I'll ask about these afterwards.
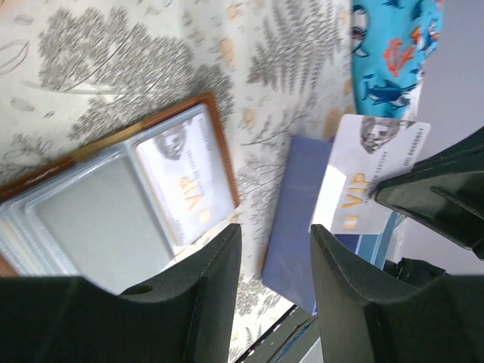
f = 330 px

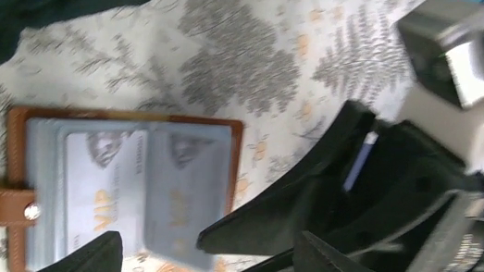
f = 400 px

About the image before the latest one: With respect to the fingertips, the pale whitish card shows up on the right side of the frame.
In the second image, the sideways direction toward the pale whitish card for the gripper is left.
